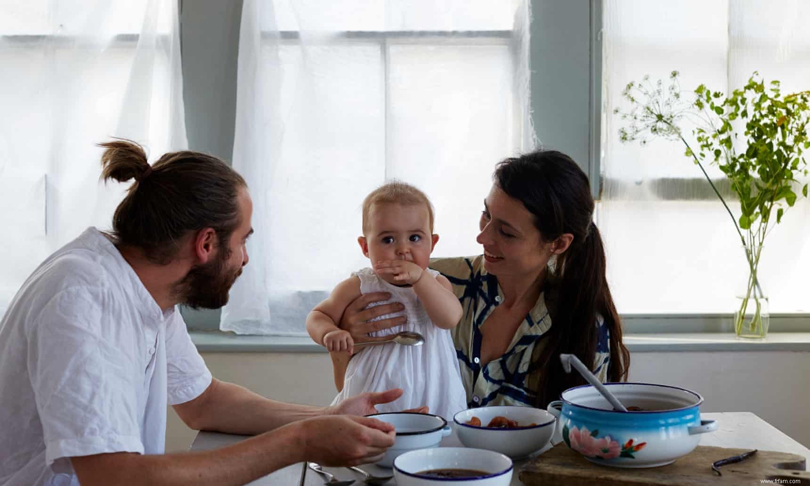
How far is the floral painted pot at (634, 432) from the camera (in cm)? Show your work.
Edge pixels: (558, 425), (716, 425)
Real span parallel to the image plane ≈ 24.2 cm
Apparent span = 716 − 558 = 158 px
Focal length ≈ 770 px
Depth = focal length × real span ÷ apparent span = 770 × 24.2 ÷ 158 = 117.9 cm
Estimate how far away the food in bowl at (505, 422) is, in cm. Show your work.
Edge pixels: (466, 422), (537, 424)
Real span parallel to the image plane ≈ 12.8 cm
Apparent span = √((537 − 466)² + (424 − 422)²) = 71 px
Depth = focal length × real span ÷ apparent span = 770 × 12.8 ÷ 71 = 138.8 cm
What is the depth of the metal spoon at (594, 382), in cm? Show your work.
Edge pixels: (561, 354), (622, 412)
Real span parallel to the image plane ≈ 13.3 cm
Apparent span = √((622 − 561)² + (412 − 354)²) = 84 px
Depth = focal length × real span ÷ apparent span = 770 × 13.3 ÷ 84 = 121.9 cm
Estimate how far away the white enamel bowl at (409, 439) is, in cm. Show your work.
Edge pixels: (368, 416), (441, 417)
Real span parallel to the image plane ≈ 12.4 cm
Apparent span = √((441 − 368)² + (417 − 416)²) = 73 px
Depth = focal length × real span ÷ apparent span = 770 × 12.4 ÷ 73 = 130.8 cm
